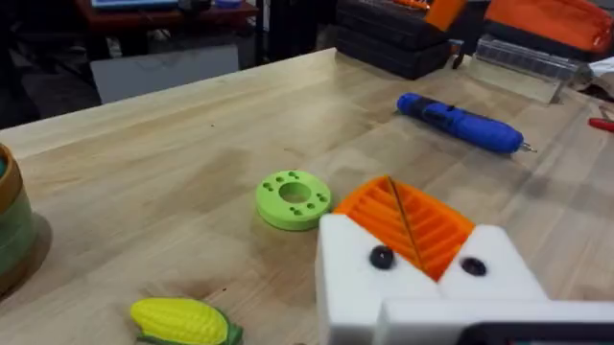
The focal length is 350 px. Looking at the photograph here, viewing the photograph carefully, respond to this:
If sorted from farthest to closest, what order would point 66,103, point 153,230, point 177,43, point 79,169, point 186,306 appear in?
1. point 66,103
2. point 177,43
3. point 79,169
4. point 153,230
5. point 186,306

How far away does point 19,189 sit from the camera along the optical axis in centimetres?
29.1

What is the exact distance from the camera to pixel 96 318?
29.0 centimetres

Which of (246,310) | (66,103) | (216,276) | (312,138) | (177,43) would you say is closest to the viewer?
(246,310)

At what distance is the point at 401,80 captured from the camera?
0.769m

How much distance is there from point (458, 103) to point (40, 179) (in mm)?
700

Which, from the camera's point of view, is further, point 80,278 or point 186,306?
point 80,278

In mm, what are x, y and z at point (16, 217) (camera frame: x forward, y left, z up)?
(286, 235, -34)

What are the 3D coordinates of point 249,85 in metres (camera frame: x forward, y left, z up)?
(0.676, 0.105, 0.175)

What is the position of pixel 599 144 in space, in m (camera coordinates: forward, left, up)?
(0.617, -0.521, 0.056)

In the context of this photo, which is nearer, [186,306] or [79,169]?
[186,306]

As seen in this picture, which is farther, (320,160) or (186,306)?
(320,160)

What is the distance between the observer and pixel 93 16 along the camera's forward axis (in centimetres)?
123.1

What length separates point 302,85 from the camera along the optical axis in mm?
699

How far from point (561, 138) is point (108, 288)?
724 millimetres

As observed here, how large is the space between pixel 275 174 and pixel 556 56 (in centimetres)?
66.5

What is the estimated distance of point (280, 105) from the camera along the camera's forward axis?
62.3 cm

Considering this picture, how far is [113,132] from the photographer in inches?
20.05

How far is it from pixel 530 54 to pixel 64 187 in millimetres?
856

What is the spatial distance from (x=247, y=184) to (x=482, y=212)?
301mm

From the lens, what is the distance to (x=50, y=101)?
2.069 m

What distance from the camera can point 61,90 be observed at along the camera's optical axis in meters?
2.191

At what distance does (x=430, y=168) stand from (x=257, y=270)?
0.304m
